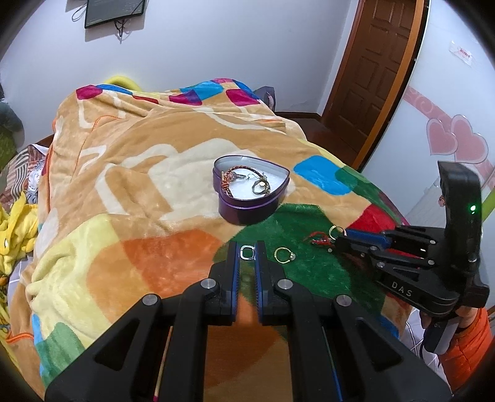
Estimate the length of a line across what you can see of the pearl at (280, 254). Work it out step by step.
Actual size ≈ 2.2 cm
Edges: (274, 250), (292, 261)
Apparent size = √((292 - 274)² + (261 - 250)²) = 21 px
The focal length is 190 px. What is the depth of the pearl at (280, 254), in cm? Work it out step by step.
Distance = focal length × actual size / apparent size = 190 × 2.2 / 21 = 19.9 cm
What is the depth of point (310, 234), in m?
0.215
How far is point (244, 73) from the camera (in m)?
1.322
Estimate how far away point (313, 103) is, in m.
1.928
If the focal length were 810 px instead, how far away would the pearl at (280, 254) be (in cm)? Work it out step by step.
Distance = focal length × actual size / apparent size = 810 × 2.2 / 21 = 84.9 cm
